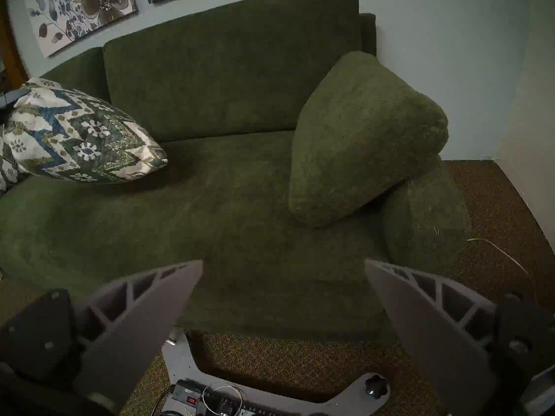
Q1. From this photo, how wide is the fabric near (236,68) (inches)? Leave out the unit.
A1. 17.3

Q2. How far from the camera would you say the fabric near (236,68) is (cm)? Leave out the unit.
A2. 76.4

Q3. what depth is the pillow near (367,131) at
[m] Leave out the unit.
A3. 0.338

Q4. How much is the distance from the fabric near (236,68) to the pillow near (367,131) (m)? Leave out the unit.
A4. 0.610

